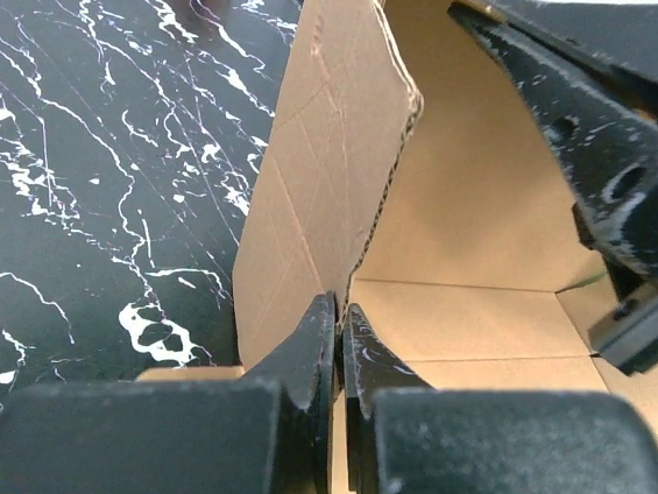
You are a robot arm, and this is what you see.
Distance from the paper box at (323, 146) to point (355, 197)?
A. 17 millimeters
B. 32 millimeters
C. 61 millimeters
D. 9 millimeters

B

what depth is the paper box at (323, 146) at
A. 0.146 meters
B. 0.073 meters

A

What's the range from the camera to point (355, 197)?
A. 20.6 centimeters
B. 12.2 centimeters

B

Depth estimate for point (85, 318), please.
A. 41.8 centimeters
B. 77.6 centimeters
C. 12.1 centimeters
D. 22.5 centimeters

D

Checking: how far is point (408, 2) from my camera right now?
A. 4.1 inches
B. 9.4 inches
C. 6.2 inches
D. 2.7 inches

C

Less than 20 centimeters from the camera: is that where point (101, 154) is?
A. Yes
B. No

B

